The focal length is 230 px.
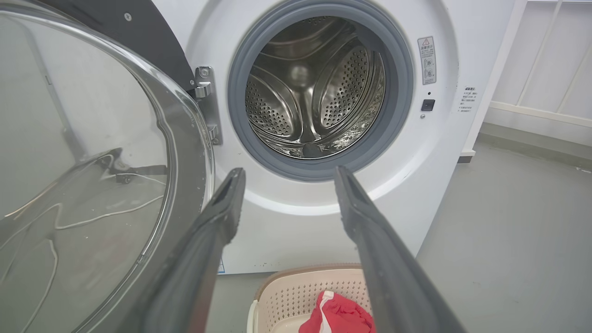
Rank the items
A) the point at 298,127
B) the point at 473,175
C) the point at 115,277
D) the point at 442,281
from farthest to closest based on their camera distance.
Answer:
the point at 473,175, the point at 298,127, the point at 442,281, the point at 115,277

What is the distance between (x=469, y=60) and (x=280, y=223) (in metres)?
0.483

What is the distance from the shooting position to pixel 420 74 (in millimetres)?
404

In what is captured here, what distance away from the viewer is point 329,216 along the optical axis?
52.6 centimetres

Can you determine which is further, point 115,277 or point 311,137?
point 311,137

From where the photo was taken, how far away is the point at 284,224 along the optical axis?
526 mm

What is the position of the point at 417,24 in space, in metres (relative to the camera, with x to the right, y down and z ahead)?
(0.202, -0.221, 0.363)

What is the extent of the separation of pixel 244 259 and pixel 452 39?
63.5cm

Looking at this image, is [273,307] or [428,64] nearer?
[428,64]

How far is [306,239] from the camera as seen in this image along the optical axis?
0.557 m

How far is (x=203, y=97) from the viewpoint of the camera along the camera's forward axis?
1.278 feet

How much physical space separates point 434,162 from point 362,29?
11.94 inches

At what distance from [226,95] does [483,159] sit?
146.0cm

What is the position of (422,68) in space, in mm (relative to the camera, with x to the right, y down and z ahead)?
(227, -163, 399)

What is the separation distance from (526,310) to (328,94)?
82.4cm

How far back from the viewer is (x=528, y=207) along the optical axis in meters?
0.897

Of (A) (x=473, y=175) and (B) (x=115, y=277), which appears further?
(A) (x=473, y=175)

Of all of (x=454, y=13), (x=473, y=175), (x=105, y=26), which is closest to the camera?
(x=105, y=26)

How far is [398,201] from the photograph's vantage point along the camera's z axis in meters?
0.521

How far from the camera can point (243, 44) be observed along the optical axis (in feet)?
1.199

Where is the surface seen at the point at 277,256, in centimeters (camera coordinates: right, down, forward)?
(-4.4, 24.8, 58.0)

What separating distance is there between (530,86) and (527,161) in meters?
0.562

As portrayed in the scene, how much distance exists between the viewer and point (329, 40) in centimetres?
70.0
